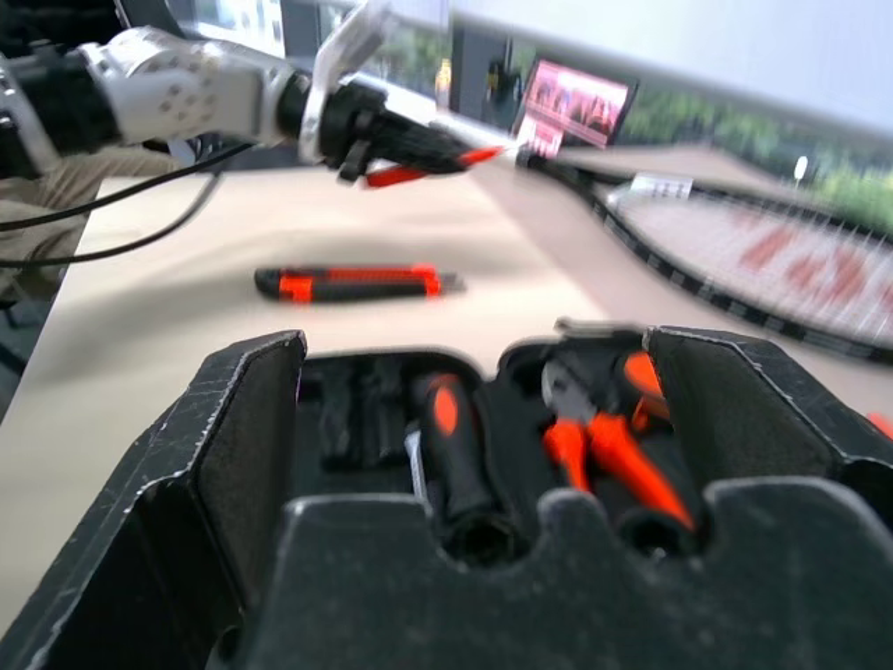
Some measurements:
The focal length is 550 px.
width of the orange-and-black-handled screwdriver at 311,282, in m? Reply in plain English.
Answer:
0.026 m, roughly.
Which one's further back, the orange-and-black-handled screwdriver at 311,282 or the black tool case at 336,550? Reply in plain English.
Answer:
The orange-and-black-handled screwdriver is the more distant one.
